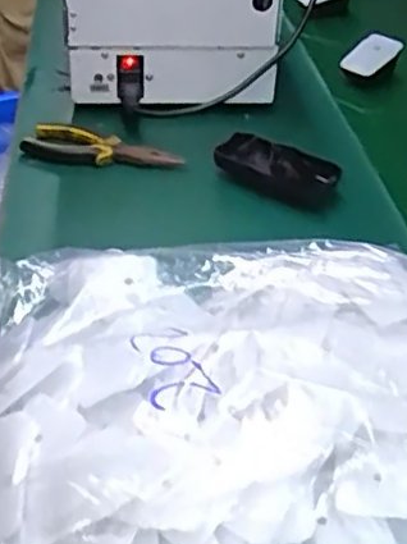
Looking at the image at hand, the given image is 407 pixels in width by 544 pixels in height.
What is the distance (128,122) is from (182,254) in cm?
27.8

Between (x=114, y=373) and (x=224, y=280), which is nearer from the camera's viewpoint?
(x=114, y=373)

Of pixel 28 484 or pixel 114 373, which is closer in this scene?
pixel 28 484

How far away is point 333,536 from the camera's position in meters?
0.434

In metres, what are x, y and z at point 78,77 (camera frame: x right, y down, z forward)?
(-0.129, -0.202, 0.780)

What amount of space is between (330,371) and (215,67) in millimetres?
424

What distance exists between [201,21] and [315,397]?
45.5 centimetres

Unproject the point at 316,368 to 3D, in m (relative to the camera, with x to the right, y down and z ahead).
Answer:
(0.064, 0.054, 0.458)

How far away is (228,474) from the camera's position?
1.332 feet

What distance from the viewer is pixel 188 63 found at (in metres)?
0.777

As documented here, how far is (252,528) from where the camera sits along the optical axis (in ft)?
1.327

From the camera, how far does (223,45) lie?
0.769 metres

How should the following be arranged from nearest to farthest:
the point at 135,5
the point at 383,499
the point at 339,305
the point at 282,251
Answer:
the point at 383,499 → the point at 339,305 → the point at 282,251 → the point at 135,5

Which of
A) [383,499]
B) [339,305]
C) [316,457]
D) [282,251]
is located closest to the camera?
[316,457]

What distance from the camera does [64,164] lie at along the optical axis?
722mm

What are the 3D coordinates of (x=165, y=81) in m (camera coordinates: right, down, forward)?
(-0.039, -0.199, 0.788)

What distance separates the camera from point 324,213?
683 mm

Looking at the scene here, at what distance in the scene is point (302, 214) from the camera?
0.681 meters

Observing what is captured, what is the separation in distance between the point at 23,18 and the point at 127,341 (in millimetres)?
1023

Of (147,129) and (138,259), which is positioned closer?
(138,259)

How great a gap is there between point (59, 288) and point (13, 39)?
38.49 inches

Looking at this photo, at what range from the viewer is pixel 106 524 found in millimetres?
400

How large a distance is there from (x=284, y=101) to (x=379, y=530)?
1.758 feet
